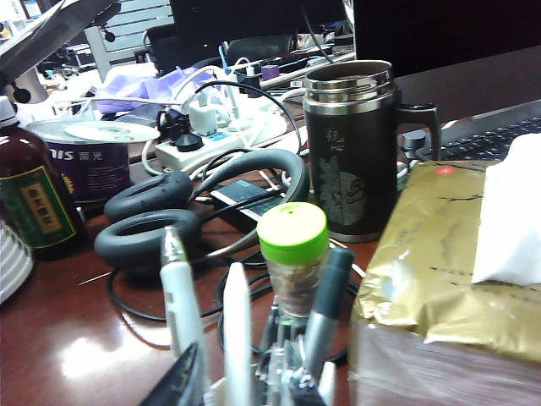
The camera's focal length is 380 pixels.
Operator: How far must you still advance to be level with the white pen at pixel (237,347) in metres? Reply in plain English.
Robot: Counting only the direction the gripper points, the white pen at pixel (237,347) is ahead of the jaw tips by 0.031 m.
Operator: The white pen at pixel (237,347) sideways from the fingers: how far in metres? Reply in plain English.
Robot: The off-center distance of the white pen at pixel (237,347) from the gripper centerline is 0.006 m to the left.
